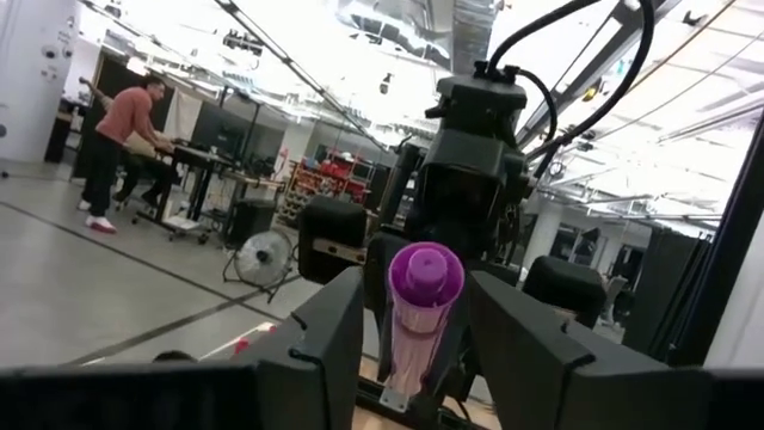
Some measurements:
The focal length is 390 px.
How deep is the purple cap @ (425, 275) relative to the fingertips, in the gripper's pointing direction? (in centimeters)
0.8 centimeters
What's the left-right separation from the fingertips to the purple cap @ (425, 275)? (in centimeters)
right 0.2 centimeters
